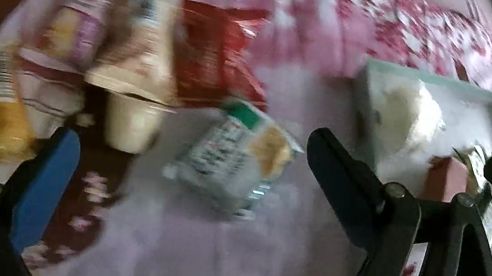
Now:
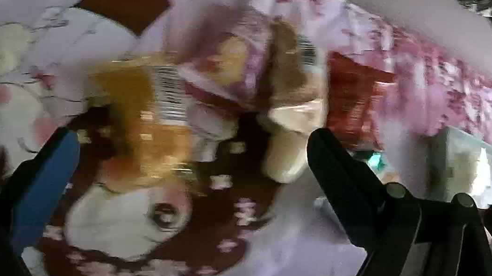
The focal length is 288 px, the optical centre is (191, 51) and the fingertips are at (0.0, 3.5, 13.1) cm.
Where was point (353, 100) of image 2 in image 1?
[202, 49]
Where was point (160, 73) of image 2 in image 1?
out of view
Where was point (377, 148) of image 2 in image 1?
[252, 100]
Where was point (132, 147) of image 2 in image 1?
out of view
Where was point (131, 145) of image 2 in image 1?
out of view
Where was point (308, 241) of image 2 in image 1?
[177, 219]
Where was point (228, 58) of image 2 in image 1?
[59, 30]
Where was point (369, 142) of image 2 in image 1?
[238, 95]
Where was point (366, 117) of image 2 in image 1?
[226, 66]
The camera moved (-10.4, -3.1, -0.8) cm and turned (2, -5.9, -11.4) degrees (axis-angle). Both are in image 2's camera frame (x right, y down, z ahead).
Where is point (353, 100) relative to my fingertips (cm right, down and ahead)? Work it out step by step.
Match in image 1: (202, 49)
Lens distortion: too large to triangulate
Depth by eye ≈ 20.5 cm
Right of the camera ≈ 13.2 cm
Down from the camera ≈ 4.1 cm
From the fingertips = (right, down, depth) - fingertips = (13.2, 4.1, 20.5) - (0.0, 3.5, 13.1) = (13.2, 0.6, 7.4) cm
Between the fingers? no
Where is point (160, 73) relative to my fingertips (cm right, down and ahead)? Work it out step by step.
Match in image 1: out of view, so can't triangulate
Depth by eye ≈ 19.0 cm
Right of the camera = (x - centre x) × depth / focal length = (160 - 191) × 19.0 / 288 = -2.0 cm
Down from the camera = (y - centre y) × depth / focal length = (73 - 51) × 19.0 / 288 = 1.5 cm
From the fingertips = (right, down, depth) - fingertips = (-2.0, 1.5, 19.0) - (0.0, 3.5, 13.1) = (-2.0, -2.0, 5.9) cm
Between the fingers? no
